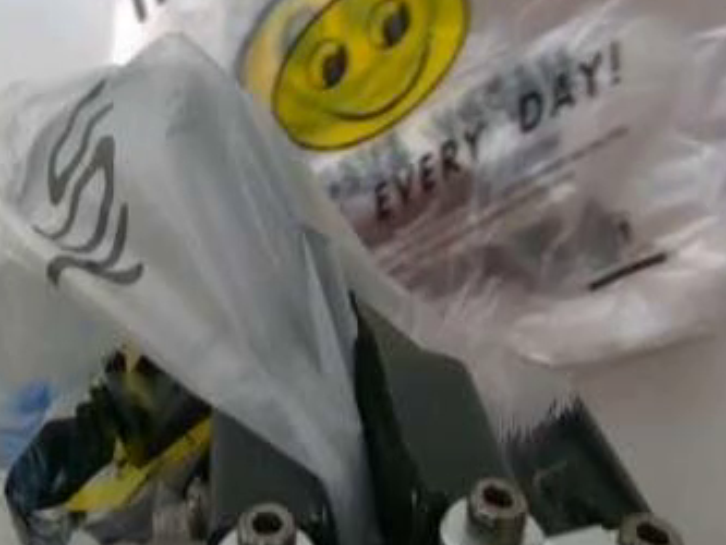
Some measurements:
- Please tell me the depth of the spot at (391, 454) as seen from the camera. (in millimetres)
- 102mm
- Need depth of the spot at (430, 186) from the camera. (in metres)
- 0.396m
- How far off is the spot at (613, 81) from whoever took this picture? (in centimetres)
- 36.8cm
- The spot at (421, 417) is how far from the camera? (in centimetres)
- 10.5cm
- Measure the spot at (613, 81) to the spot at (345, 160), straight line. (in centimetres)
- 13.3cm
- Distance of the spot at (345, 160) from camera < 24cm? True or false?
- false
